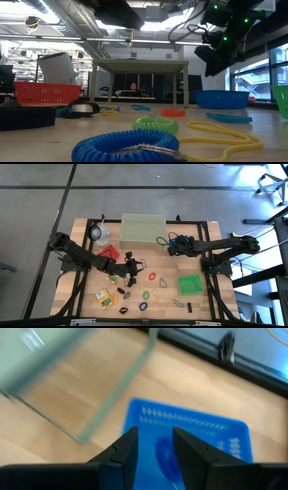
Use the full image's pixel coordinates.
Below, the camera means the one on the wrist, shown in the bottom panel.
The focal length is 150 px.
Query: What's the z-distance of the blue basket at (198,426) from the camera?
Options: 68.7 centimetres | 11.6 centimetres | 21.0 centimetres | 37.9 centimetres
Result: 21.0 centimetres
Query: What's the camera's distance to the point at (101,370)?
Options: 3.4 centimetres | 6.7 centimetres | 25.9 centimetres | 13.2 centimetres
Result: 25.9 centimetres
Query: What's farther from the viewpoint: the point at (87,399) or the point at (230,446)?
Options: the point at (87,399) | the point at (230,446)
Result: the point at (87,399)
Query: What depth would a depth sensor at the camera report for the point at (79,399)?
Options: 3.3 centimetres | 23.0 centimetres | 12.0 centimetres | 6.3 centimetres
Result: 23.0 centimetres
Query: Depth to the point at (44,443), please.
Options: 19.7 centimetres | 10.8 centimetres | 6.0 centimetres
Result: 19.7 centimetres
